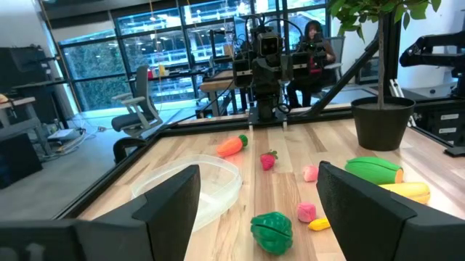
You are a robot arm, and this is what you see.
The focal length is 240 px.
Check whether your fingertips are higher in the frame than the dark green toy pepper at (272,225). Yes.
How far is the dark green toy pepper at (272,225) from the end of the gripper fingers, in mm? From the fingertips, the distance to the dark green toy pepper at (272,225) comes to 201 millimetres.
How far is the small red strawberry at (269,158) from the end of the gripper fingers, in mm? From the fingertips, the distance to the small red strawberry at (269,158) comes to 395 millimetres.
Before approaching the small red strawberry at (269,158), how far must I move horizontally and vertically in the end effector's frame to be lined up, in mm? Aligning the claw with the small red strawberry at (269,158) in the gripper's frame takes 61 millimetres right and 164 millimetres down.
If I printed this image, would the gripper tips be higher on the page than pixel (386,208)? Yes.
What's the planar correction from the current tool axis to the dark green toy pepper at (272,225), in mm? To center the dark green toy pepper at (272,225) on the tool axis, the gripper moves 34 millimetres right and 147 millimetres down.
